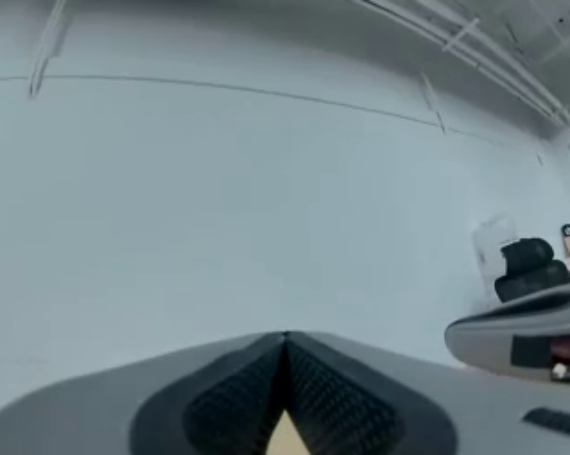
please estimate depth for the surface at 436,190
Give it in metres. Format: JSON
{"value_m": 1.43}
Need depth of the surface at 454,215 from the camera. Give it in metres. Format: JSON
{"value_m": 1.42}
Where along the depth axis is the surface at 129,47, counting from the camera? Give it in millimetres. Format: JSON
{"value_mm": 992}
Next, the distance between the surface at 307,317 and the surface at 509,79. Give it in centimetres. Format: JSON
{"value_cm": 291}
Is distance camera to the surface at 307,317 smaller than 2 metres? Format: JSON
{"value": true}
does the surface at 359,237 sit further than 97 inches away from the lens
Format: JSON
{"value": false}
